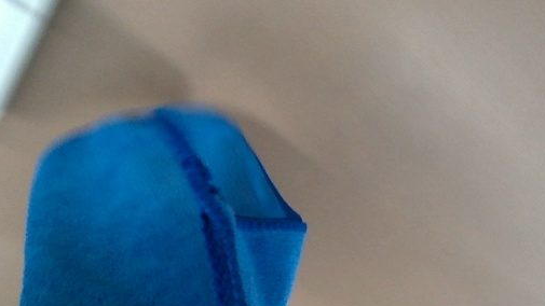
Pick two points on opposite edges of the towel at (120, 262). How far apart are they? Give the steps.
True size: about 17.9 cm
Opposite edges: (24, 252), (293, 281)
Size in pixels = sqrt((293 - 24)^2 + (281 - 252)^2) = 271 px
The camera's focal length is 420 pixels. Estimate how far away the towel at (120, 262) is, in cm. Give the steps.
Distance from the camera = focal length * true size / size in pixels = 420 * 17.9 / 271 = 27.7 cm
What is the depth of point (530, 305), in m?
0.572
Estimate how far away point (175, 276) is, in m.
0.238
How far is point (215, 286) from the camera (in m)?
0.184
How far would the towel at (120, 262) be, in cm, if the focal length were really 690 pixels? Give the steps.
Distance from the camera = focal length * true size / size in pixels = 690 * 17.9 / 271 = 45.6 cm
